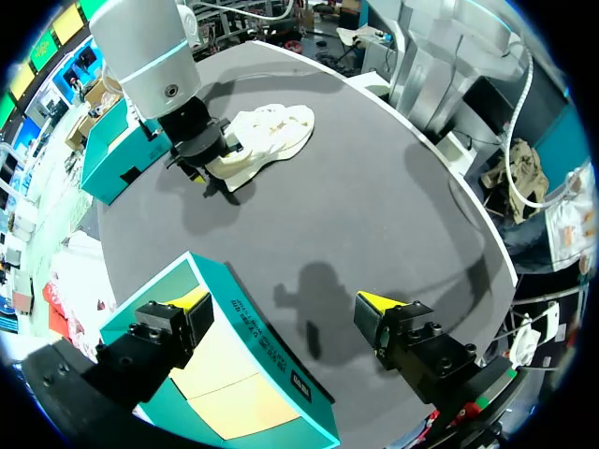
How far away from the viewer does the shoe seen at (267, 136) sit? 368 millimeters
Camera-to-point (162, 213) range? 421 millimeters
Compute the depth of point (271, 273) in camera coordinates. 366 millimeters
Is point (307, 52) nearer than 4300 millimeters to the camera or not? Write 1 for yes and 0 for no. 1
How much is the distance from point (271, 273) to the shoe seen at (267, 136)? 270 millimeters
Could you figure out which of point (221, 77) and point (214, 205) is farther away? point (221, 77)
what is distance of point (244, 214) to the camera 407 millimeters
